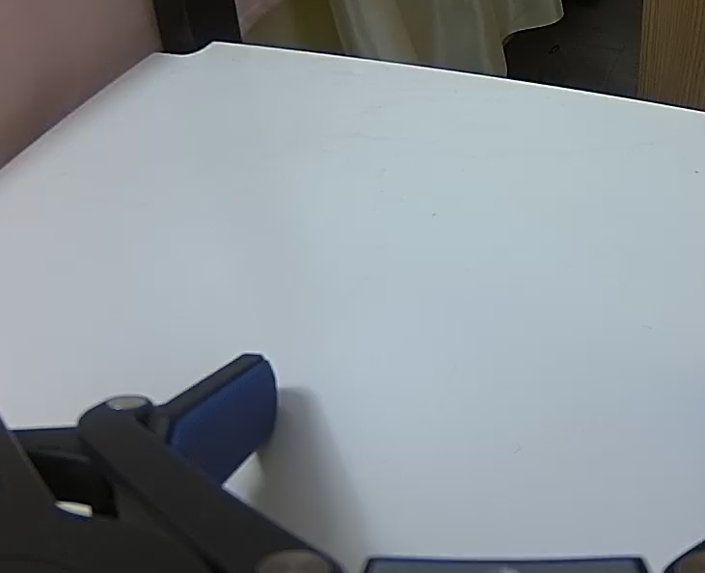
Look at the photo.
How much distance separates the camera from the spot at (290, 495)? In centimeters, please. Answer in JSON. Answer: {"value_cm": 14.9}
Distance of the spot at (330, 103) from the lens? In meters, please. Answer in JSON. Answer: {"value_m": 0.256}
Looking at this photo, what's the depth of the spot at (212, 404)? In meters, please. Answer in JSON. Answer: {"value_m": 0.109}
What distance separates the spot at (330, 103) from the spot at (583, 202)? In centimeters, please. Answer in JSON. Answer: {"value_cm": 10.4}
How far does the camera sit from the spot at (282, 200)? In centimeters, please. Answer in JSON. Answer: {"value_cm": 22.0}
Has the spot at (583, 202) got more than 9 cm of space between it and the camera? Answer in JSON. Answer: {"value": true}
